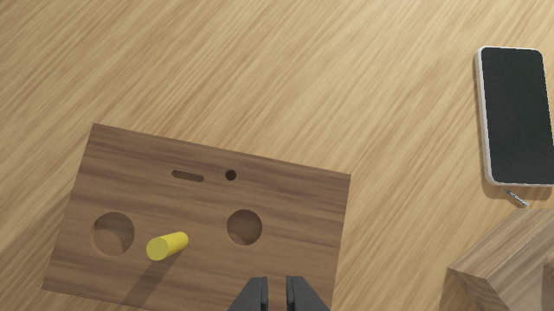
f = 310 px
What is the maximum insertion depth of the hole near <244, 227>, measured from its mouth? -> About 0.008 m.
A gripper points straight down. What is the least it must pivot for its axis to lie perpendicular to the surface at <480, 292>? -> About 90 deg.
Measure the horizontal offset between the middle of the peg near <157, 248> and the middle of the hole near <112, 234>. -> About 0.048 m.
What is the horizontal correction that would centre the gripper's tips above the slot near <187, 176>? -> About 0.087 m.
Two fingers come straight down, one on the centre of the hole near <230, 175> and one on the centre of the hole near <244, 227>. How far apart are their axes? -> About 0.040 m.
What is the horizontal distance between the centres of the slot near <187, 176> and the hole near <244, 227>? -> About 0.057 m.
